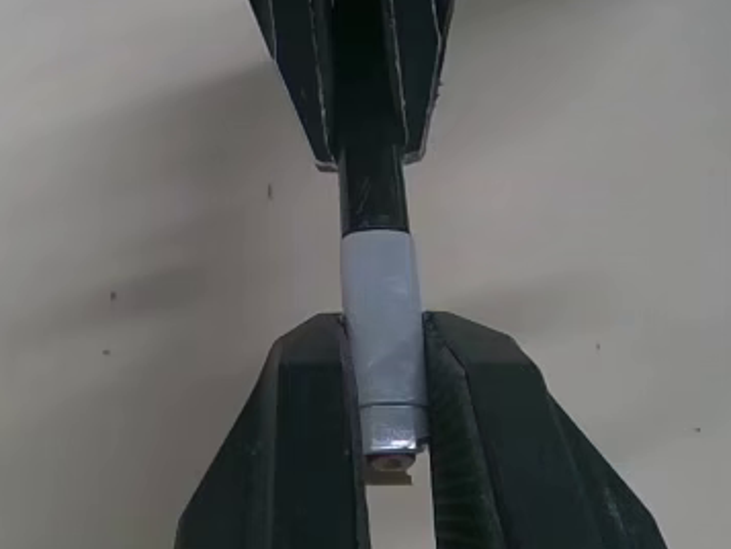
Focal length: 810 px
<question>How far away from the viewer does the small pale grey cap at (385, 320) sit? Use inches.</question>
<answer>That's 3.7 inches.</answer>
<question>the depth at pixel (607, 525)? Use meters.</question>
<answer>Depth: 0.066 meters.</answer>
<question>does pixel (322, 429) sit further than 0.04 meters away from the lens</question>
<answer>yes</answer>
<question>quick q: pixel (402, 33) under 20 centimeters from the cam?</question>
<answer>yes</answer>
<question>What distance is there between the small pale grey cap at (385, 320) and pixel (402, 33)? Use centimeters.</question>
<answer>Best guess: 4.1 centimeters.</answer>
